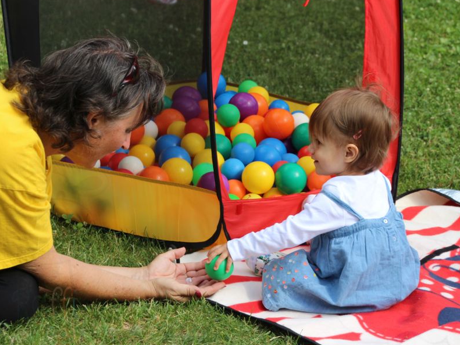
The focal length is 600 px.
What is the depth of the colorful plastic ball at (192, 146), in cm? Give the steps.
Endpoints: (185, 134), (201, 151)
True size: about 9.8 cm
Size in the image = sqrt((201 - 185)^2 + (151 - 134)^2) = 23 px
Distance from the camera = focal length * true size / size in the image = 600 * 9.8 / 23 = 255.7 cm
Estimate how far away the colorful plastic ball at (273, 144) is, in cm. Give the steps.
Endpoints: (260, 141), (287, 152)
True size: about 15.6 cm
Size in the image = sqrt((287 - 260)^2 + (152 - 141)^2) = 29 px
Distance from the camera = focal length * true size / size in the image = 600 * 15.6 / 29 = 322.8 cm
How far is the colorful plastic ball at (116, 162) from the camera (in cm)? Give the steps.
Endpoints: (122, 152), (111, 169)
True size: about 9.1 cm
Size in the image = sqrt((122 - 111)^2 + (169 - 152)^2) = 20 px
Distance from the camera = focal length * true size / size in the image = 600 * 9.1 / 20 = 273.0 cm
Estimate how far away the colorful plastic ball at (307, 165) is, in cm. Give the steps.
Endpoints: (301, 157), (313, 172)
True size: about 9.4 cm
Size in the image = sqrt((313 - 301)^2 + (172 - 157)^2) = 19 px
Distance from the camera = focal length * true size / size in the image = 600 * 9.4 / 19 = 296.8 cm
